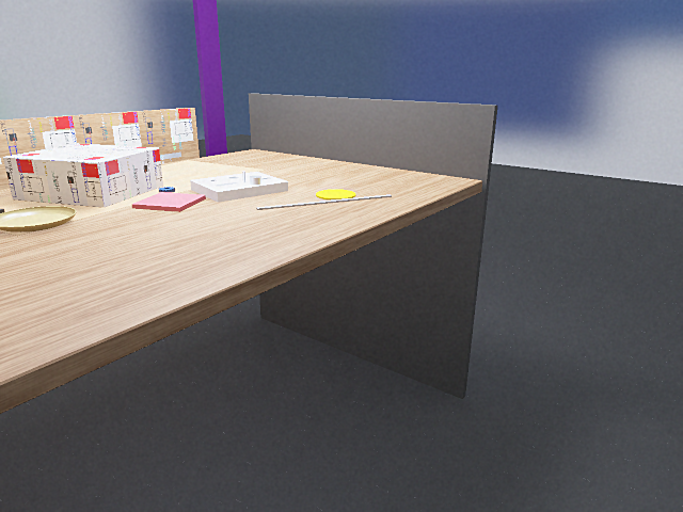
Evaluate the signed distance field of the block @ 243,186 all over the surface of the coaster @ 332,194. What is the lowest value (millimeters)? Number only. 70
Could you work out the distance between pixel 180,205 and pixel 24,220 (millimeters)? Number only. 265
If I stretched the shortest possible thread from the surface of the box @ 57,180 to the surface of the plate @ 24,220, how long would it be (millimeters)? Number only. 57
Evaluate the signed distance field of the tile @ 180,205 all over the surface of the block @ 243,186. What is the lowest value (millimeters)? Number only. 10
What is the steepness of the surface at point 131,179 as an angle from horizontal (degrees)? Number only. 90
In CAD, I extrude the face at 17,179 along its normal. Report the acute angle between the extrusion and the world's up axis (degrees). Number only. 90
